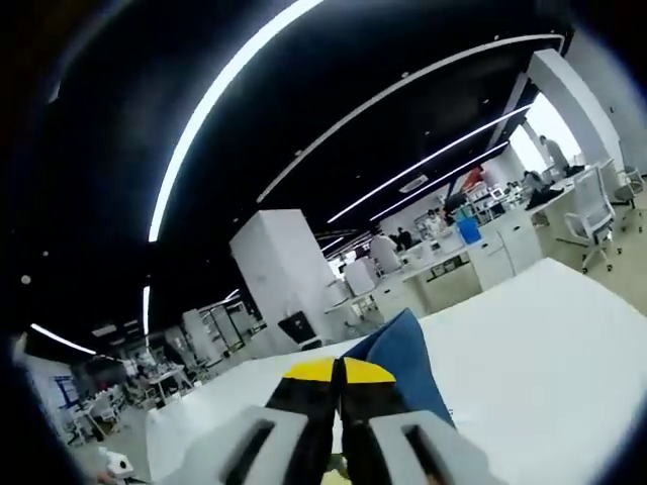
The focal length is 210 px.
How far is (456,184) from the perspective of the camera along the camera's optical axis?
5.054 m

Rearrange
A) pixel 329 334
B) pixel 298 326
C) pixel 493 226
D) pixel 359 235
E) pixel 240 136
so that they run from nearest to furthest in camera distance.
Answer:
pixel 493 226
pixel 240 136
pixel 298 326
pixel 329 334
pixel 359 235

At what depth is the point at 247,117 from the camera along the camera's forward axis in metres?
1.861

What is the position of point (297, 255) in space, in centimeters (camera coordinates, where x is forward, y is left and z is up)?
(341.4, 59.5, 2.5)

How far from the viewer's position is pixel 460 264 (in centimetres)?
381.5

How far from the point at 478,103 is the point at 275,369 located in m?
5.465

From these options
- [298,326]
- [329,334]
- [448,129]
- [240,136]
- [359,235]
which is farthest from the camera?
[359,235]

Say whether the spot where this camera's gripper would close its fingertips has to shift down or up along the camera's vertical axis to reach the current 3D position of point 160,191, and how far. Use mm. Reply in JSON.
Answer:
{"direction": "up", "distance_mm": 717}

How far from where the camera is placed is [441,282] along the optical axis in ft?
11.899

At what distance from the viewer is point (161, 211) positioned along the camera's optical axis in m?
1.753

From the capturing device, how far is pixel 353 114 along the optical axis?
7.980 feet

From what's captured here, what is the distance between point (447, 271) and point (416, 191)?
254.8cm

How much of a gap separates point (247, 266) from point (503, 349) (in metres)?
3.669

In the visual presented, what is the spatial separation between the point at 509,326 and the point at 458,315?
26.2cm

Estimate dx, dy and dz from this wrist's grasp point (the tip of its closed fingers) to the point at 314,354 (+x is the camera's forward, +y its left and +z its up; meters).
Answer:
(0.944, 0.118, -0.476)

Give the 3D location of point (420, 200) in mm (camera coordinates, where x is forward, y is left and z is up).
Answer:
(5581, -2436, 1601)

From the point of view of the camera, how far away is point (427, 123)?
3.198m

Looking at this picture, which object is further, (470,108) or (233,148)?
(470,108)

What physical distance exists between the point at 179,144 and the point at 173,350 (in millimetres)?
5439

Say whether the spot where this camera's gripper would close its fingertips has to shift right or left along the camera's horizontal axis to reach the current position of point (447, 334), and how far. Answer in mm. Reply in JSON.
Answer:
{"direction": "right", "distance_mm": 350}

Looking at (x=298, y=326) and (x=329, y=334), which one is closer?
(x=298, y=326)

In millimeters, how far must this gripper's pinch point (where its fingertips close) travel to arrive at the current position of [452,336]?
584

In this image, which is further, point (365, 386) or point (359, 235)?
point (359, 235)

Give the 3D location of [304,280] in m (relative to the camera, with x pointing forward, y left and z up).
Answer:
(3.213, 0.452, -0.362)

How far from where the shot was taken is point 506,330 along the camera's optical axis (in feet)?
1.274

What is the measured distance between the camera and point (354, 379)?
0.081 meters

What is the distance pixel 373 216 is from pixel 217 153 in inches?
178.80
